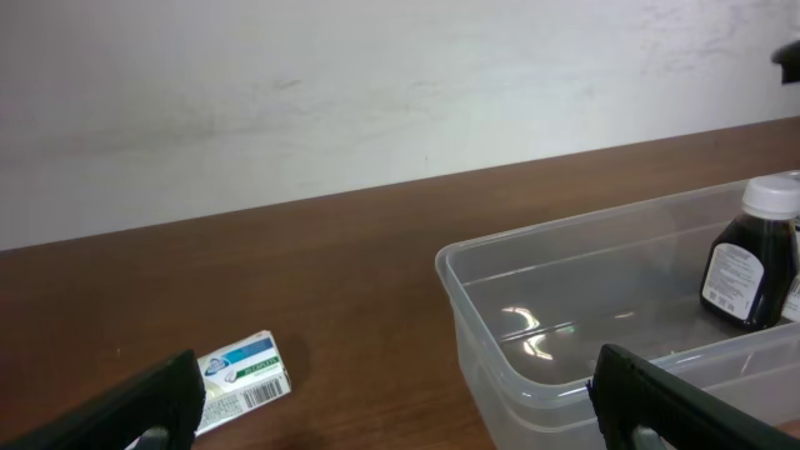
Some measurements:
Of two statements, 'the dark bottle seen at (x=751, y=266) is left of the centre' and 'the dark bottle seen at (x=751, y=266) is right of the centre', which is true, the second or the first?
the second
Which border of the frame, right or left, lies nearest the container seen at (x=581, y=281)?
right
